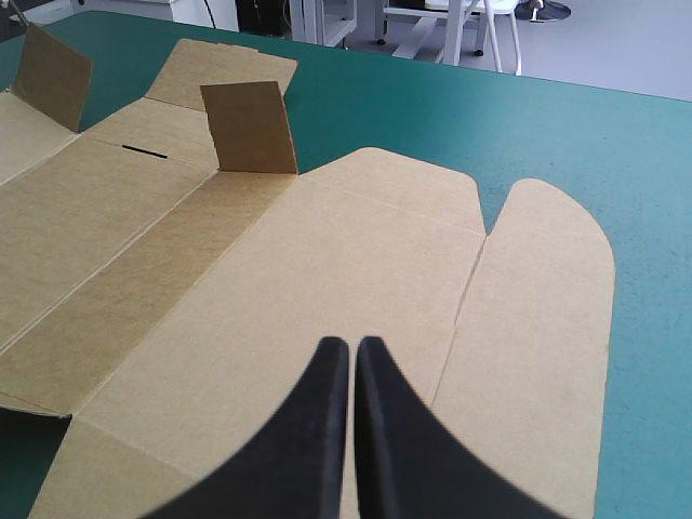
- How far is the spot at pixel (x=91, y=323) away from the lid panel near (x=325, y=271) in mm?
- Just about 171mm.
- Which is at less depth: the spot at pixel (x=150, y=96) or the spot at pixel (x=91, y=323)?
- The spot at pixel (x=91, y=323) is closer to the camera.
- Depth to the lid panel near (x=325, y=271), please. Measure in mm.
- The depth is 418mm.
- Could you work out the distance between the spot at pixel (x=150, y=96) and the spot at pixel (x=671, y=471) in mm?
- That's roughly 634mm.
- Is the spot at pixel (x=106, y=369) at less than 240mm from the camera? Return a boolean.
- False
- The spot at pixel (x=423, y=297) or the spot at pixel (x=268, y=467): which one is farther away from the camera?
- The spot at pixel (x=423, y=297) is the farther one.
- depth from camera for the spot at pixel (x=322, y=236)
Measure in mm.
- I'd say 453mm.
